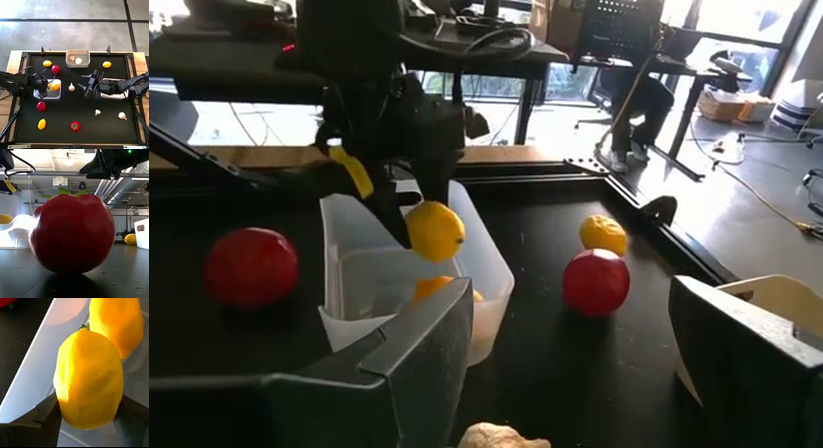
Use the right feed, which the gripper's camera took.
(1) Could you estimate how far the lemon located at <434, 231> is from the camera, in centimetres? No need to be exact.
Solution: 34
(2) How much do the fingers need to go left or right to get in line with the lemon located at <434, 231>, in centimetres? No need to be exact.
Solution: 10 left
